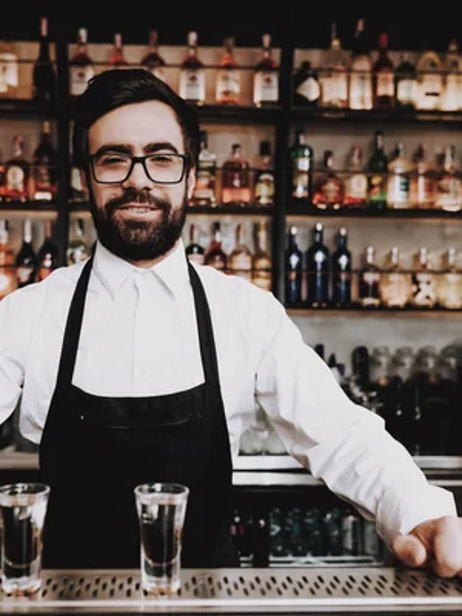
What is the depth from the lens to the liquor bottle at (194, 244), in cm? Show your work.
Opposite edges: (195, 225), (195, 263)
Physical span parallel to the image plane ≈ 17.9 cm
Span in the image = 263 − 225 = 38 px
Focal length ≈ 660 px
Depth = focal length × physical span / span in the image = 660 × 17.9 / 38 = 310.9 cm
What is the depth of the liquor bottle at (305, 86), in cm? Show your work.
Opposite edges: (307, 60), (307, 107)
Physical span parallel to the image plane ≈ 21.0 cm
Span in the image = 107 − 60 = 47 px
Depth = focal length × physical span / span in the image = 660 × 21.0 / 47 = 294.9 cm
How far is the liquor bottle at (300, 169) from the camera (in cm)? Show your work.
Opposite edges: (301, 129), (301, 201)
Physical span parallel to the image plane ≈ 32.6 cm
Span in the image = 201 − 129 = 72 px
Depth = focal length × physical span / span in the image = 660 × 32.6 / 72 = 298.8 cm
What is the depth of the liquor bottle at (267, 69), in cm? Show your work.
Opposite edges: (266, 33), (265, 105)
Physical span parallel to the image plane ≈ 32.2 cm
Span in the image = √((266 − 265)² + (105 − 33)²) = 72 px
Depth = focal length × physical span / span in the image = 660 × 32.2 / 72 = 295.2 cm
